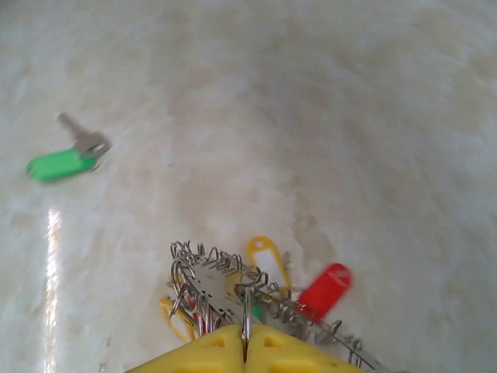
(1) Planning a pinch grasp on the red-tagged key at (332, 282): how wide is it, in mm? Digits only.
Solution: 21
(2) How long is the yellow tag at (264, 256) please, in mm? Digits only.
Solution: 41
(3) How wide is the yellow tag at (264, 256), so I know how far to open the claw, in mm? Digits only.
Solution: 17
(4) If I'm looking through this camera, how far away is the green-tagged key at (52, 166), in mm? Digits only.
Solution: 255
